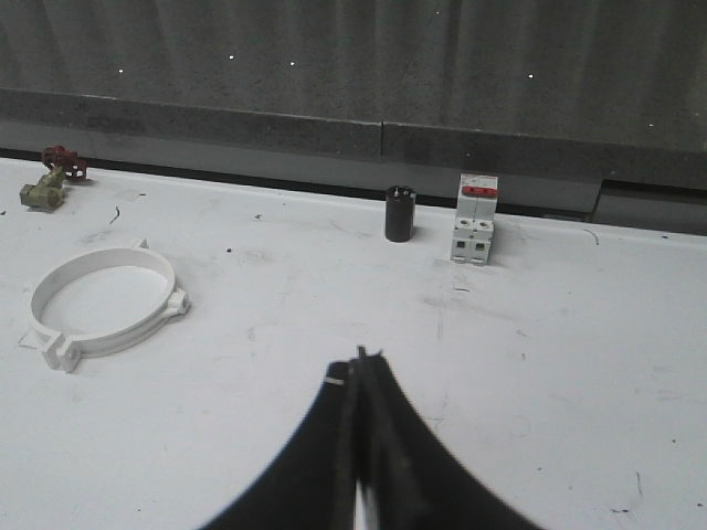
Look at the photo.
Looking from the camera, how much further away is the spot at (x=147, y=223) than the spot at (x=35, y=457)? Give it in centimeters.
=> about 21.8 centimetres
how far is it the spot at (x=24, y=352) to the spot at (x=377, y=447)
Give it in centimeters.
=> about 45.5 centimetres
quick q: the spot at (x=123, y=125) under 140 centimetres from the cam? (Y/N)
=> Y
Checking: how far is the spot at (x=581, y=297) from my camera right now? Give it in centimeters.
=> about 49.2 centimetres
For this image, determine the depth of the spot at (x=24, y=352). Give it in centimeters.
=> about 44.5 centimetres
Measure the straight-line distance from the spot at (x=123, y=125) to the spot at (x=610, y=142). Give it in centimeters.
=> about 52.2 centimetres
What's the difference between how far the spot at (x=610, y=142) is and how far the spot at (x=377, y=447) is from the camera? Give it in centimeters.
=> about 43.9 centimetres
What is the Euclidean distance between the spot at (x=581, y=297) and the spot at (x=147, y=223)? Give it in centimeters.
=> about 44.3 centimetres
